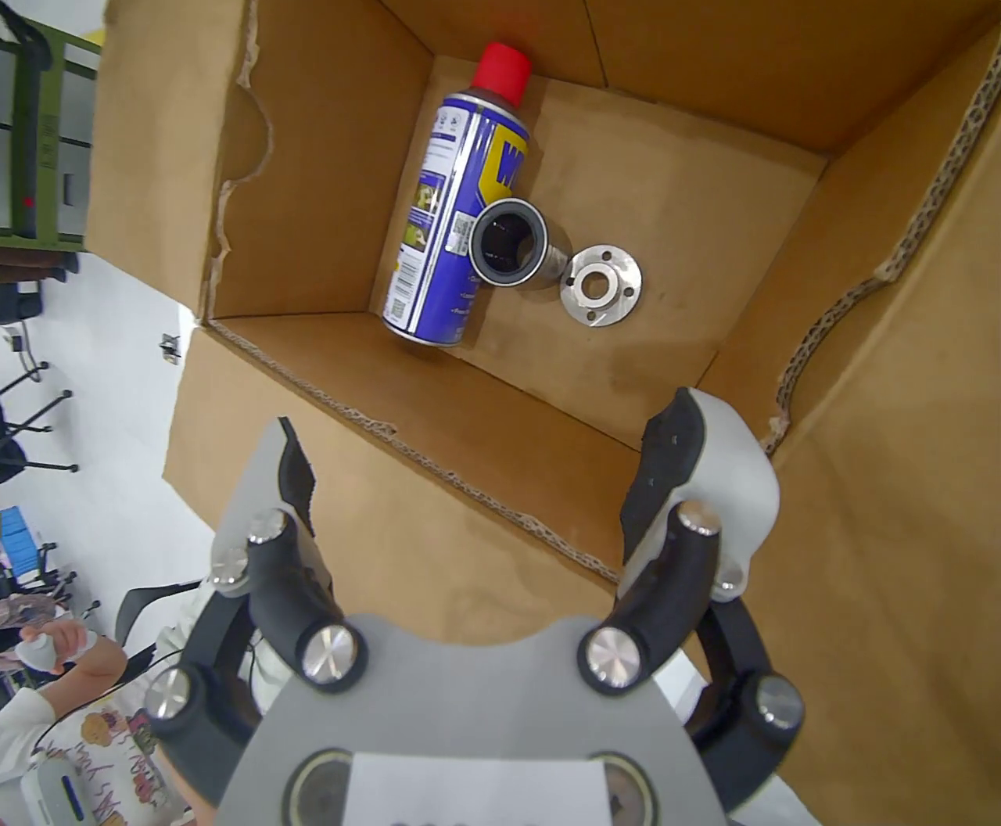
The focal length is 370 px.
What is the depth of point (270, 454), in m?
0.097
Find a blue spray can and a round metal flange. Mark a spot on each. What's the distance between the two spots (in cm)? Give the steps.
Blue spray can: at (452, 228), depth: about 24.7 cm
Round metal flange: at (600, 284), depth: about 27.2 cm
Difference in the image plane: about 11.1 cm
Depth difference = 27.2 - 24.7 = 2.5 cm
Straight-line distance = sqrt(difference in the image plane^2 + depth difference^2) = sqrt(11.1^2 + 2.5^2) = 11.4 cm
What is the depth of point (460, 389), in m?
0.279
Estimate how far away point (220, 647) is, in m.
0.069
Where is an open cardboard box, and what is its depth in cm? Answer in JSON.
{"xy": [702, 93], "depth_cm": 20.3}
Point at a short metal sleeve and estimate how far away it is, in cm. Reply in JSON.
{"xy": [511, 248], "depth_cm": 25.6}
